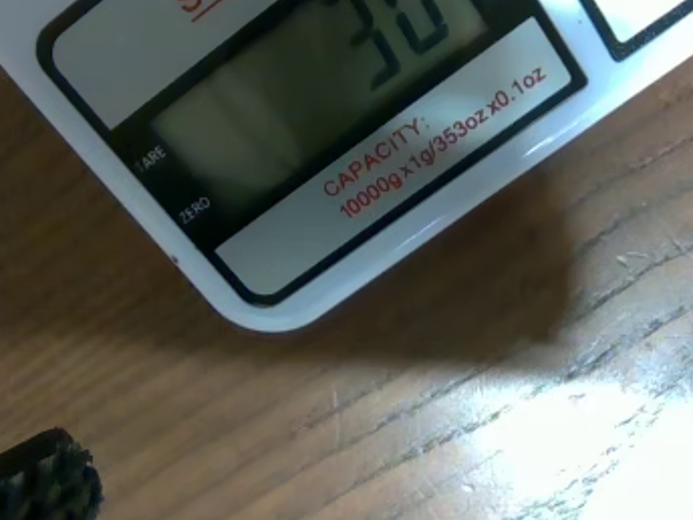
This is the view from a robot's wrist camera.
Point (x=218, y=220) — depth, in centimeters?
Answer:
Point (x=218, y=220) sits about 11.0 centimeters away.
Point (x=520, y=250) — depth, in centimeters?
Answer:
Point (x=520, y=250) sits about 12.4 centimeters away.
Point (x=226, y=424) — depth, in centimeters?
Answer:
Point (x=226, y=424) sits about 13.8 centimeters away.
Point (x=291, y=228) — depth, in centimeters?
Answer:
Point (x=291, y=228) sits about 11.0 centimeters away.
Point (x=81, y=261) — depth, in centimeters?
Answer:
Point (x=81, y=261) sits about 13.3 centimeters away.
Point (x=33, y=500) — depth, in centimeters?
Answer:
Point (x=33, y=500) sits about 9.0 centimeters away.
